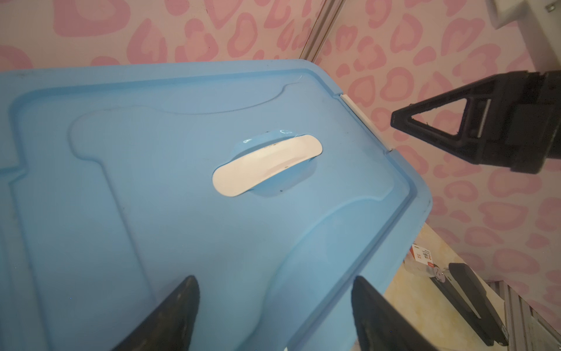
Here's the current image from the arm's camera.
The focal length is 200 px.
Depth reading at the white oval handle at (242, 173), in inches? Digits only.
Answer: 6
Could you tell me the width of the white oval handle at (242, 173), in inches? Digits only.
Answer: 1
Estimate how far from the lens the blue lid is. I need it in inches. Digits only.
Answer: 5
